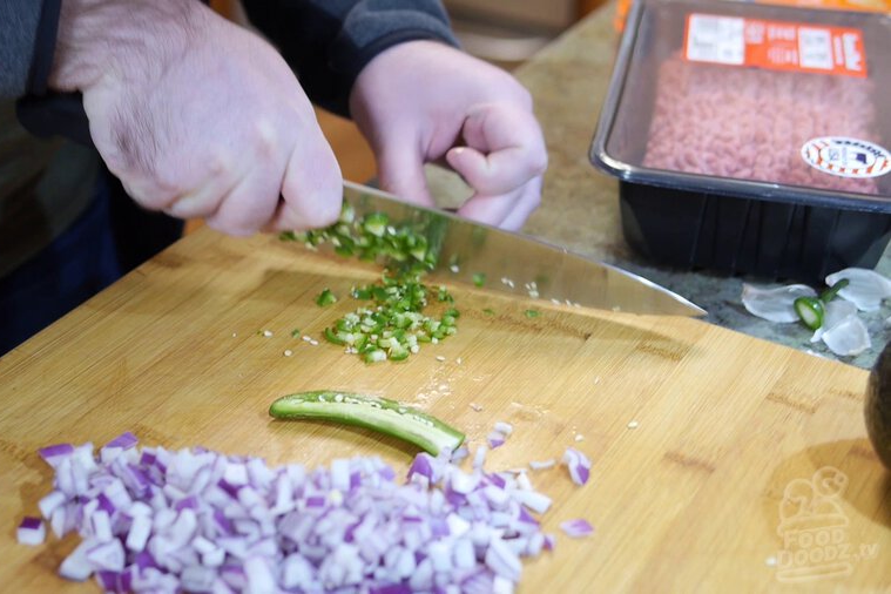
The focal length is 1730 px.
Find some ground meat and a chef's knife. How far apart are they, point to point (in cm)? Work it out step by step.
Ground meat: at (756, 122), depth: about 95.3 cm
Chef's knife: at (520, 260), depth: about 90.5 cm
Gap across the image: about 15.5 cm
Depth gap = 95.3 - 90.5 = 4.8 cm
Distance = sqrt(gap across the image^2 + depth gap^2) = sqrt(15.5^2 + 4.8^2) = 16.2 cm
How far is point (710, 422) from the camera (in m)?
0.83
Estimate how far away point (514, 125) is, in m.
0.93
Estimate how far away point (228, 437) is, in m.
0.83
